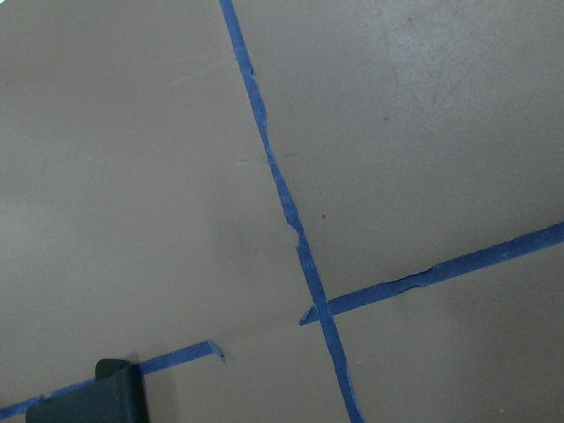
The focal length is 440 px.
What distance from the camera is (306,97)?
30.8 centimetres

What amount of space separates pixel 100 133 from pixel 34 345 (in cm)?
20.0

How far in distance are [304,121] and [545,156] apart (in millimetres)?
150

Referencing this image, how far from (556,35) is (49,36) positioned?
1.415 ft

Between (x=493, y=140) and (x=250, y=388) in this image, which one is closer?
(x=493, y=140)

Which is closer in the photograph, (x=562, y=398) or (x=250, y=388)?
(x=562, y=398)

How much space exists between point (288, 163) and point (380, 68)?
3.47 inches

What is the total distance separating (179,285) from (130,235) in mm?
64

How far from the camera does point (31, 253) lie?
16.01 inches

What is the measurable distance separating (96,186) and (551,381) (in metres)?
0.359

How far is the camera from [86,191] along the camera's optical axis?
0.386 metres

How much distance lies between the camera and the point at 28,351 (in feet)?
1.296

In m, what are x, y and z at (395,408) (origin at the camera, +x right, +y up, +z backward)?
(0.069, -0.119, -0.261)

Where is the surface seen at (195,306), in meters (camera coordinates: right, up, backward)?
(-0.065, -0.072, -0.327)

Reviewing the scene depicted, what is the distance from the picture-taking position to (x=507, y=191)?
24.9cm

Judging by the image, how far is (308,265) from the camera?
0.966 feet

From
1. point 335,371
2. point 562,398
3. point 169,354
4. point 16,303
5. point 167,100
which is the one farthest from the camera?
point 16,303

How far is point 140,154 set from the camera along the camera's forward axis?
0.364 meters

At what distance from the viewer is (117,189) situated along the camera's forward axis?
0.371 m

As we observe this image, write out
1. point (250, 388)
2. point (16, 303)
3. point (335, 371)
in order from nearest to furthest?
point (335, 371), point (250, 388), point (16, 303)

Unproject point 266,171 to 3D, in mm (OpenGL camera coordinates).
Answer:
(-11, 29, -315)

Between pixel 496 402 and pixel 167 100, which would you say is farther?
pixel 167 100

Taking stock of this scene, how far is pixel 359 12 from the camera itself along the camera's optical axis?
29.9cm
